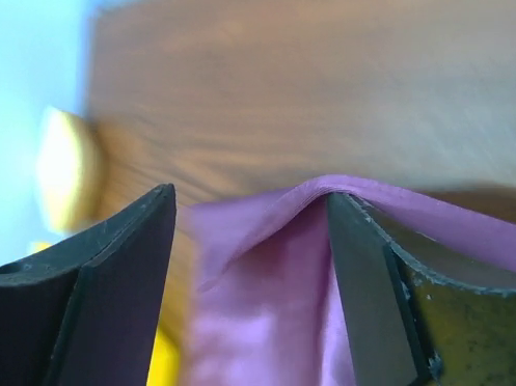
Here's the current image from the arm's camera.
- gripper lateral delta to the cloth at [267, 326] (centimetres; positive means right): +1.0
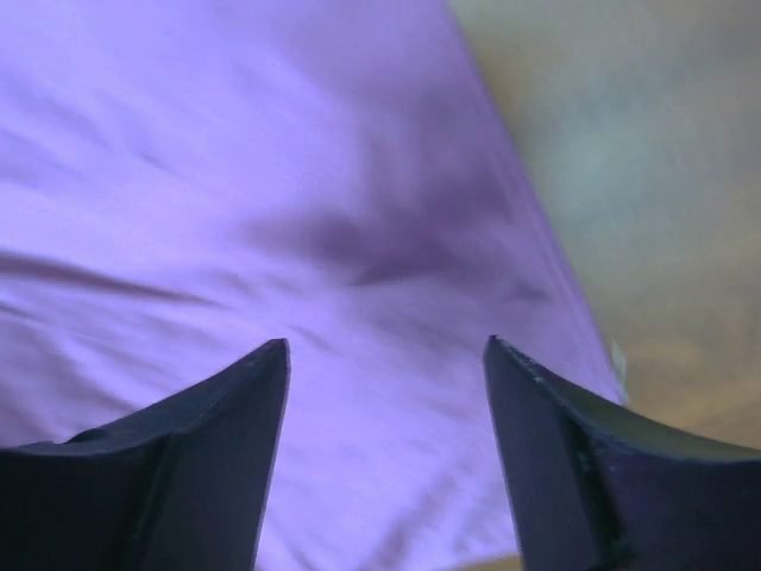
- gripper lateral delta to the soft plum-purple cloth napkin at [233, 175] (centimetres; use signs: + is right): -5.4
